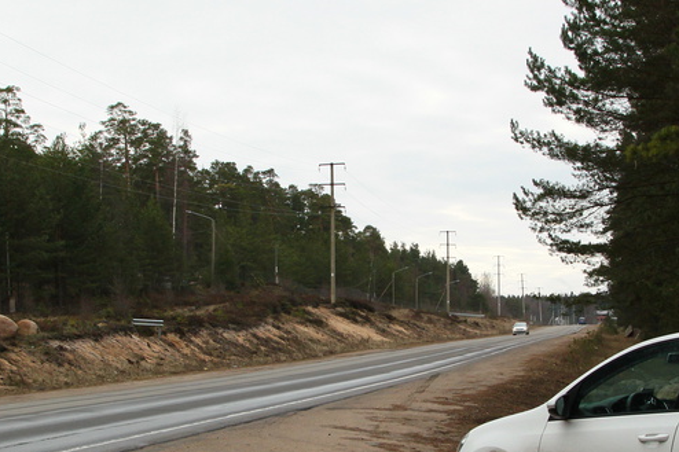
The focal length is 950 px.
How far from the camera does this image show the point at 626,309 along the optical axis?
4690 cm

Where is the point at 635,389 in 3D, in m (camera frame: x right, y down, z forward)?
(1.97, 1.09, 6.23)

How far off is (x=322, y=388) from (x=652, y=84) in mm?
11637

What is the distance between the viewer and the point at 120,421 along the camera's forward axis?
1670cm

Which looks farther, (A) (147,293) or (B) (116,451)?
(A) (147,293)

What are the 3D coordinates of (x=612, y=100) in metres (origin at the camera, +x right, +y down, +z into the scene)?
(7.77, -3.55, 27.03)

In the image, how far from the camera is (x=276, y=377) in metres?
32.0

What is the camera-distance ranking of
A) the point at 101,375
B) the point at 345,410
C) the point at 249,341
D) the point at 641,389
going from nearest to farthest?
the point at 641,389 → the point at 345,410 → the point at 101,375 → the point at 249,341

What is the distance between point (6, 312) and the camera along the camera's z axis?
43.4m

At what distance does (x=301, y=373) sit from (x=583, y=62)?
1508 centimetres

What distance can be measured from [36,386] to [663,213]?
19199 mm

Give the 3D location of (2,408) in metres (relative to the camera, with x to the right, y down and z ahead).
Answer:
(-7.54, 4.09, 21.04)

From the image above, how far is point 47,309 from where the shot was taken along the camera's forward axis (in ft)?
156

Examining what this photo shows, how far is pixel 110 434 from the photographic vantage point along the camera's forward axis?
1430cm

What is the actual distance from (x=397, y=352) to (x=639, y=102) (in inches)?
1272

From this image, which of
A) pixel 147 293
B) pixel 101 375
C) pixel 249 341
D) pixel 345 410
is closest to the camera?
pixel 345 410

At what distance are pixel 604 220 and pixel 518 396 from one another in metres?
7.91

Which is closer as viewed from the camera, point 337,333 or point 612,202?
point 612,202

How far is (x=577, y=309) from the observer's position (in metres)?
32.2

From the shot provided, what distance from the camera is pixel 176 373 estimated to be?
37.7 m

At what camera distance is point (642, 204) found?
2681 centimetres

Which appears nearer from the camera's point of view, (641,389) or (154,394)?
(641,389)

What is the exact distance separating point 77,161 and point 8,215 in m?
24.6
